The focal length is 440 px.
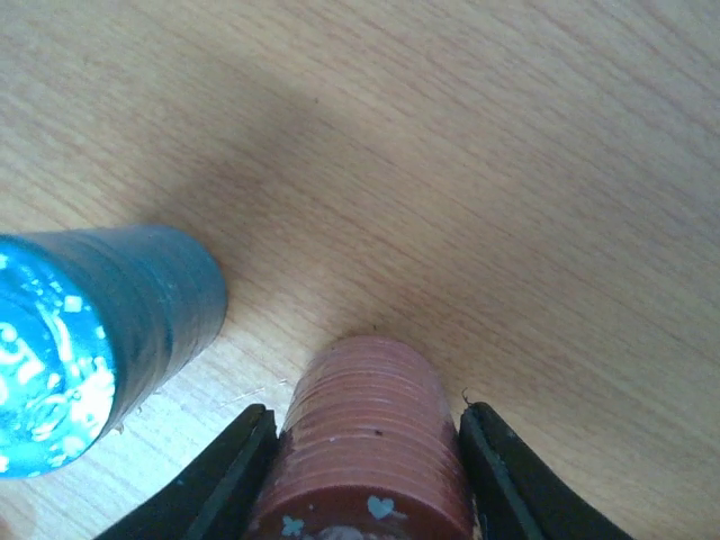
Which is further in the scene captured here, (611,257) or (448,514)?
(611,257)

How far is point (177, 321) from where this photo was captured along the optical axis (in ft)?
0.287

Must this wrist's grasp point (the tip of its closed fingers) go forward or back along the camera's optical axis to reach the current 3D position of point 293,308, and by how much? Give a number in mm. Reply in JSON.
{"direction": "forward", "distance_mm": 22}

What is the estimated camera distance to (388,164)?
0.112m

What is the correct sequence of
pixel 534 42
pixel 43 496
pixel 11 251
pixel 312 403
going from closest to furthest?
pixel 11 251, pixel 312 403, pixel 534 42, pixel 43 496

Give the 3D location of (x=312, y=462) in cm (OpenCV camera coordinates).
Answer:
(-0.7, 3.0, 6.8)

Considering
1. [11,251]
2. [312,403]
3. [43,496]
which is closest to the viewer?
[11,251]

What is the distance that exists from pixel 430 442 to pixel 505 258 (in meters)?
0.054

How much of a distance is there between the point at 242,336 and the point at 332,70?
7.4 cm

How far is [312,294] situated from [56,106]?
0.088 meters

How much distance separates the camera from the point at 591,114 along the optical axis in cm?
10.6

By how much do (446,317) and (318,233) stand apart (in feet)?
0.130

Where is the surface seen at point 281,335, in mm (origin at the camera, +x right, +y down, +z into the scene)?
(-21, 18, 119)

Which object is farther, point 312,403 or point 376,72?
point 376,72

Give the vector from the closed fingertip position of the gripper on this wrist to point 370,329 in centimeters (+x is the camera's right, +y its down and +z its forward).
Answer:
(0.2, -1.8, 2.1)

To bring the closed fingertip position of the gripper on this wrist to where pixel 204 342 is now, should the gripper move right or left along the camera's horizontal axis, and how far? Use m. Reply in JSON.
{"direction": "left", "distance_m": 0.040}

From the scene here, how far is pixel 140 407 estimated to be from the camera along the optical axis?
0.408 feet

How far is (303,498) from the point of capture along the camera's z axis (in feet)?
0.204

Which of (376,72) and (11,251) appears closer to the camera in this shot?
(11,251)

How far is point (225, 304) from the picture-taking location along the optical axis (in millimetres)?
118

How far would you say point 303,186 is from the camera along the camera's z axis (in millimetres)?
115

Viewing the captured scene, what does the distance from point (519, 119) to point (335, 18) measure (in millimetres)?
53

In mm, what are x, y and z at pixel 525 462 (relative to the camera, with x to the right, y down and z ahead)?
(24, 28, 64)

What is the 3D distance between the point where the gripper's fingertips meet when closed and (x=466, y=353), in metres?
0.034

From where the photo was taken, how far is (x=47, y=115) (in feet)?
0.396

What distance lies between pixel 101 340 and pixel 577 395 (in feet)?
0.352

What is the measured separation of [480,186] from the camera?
4.34 inches
